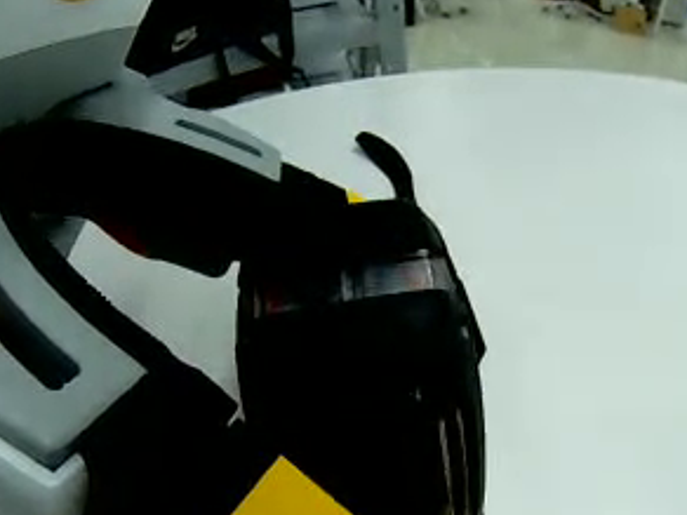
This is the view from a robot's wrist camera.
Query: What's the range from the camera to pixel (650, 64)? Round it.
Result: 244 centimetres
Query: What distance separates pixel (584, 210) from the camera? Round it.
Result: 24 centimetres
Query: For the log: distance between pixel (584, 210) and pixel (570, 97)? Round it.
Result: 18 centimetres
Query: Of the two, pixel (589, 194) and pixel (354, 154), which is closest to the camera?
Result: Pixel (589, 194)
